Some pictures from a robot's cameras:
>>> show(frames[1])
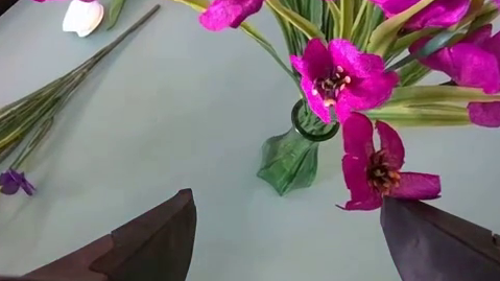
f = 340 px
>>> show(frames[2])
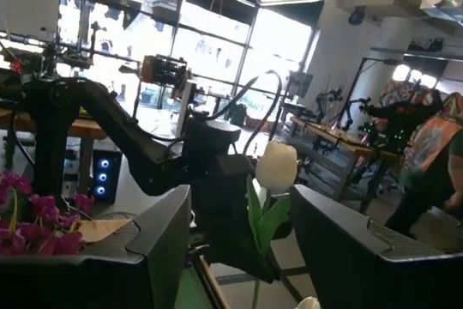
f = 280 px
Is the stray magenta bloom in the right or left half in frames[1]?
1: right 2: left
1
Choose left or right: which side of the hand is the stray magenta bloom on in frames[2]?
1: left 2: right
1
